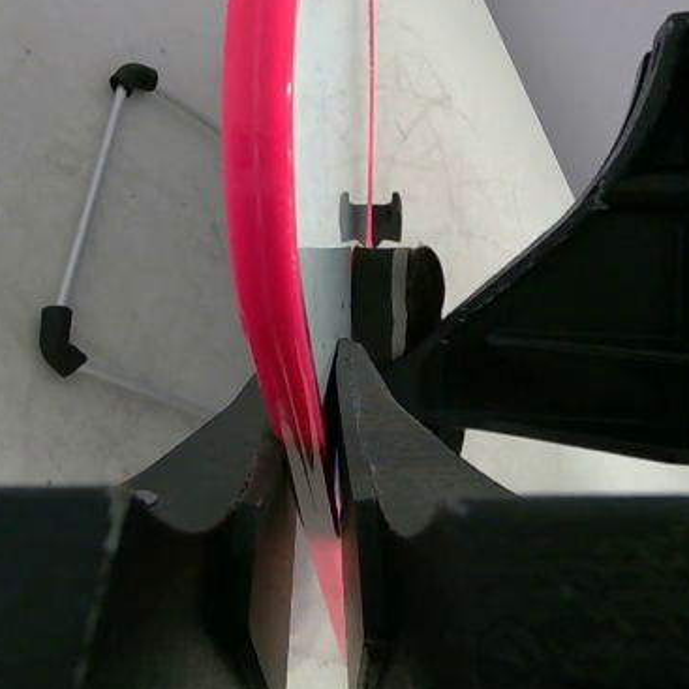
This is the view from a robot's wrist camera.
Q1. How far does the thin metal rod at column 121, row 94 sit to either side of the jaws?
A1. Left by 9.2cm

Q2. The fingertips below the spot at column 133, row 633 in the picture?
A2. No

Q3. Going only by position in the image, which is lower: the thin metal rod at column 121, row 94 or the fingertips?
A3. The fingertips

